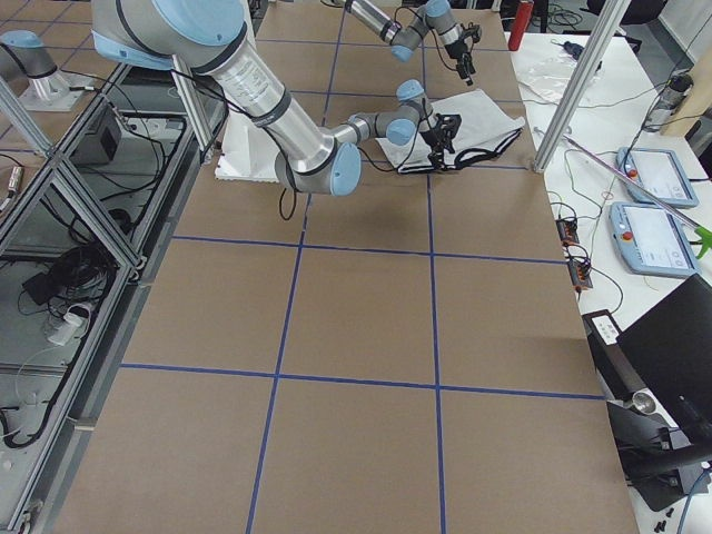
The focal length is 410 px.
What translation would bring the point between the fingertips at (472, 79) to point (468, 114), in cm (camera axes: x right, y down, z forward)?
-0.7, 12.6, 2.3
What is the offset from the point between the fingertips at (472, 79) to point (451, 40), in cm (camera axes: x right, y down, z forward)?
-11.1, -8.7, -12.1
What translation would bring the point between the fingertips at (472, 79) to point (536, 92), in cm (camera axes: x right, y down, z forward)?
37.3, -6.0, 27.4
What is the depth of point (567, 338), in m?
1.081
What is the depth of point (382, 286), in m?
1.172
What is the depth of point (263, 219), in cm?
131.2
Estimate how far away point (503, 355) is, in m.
1.057
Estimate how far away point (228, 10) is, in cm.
59.3
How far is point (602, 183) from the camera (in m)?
1.565
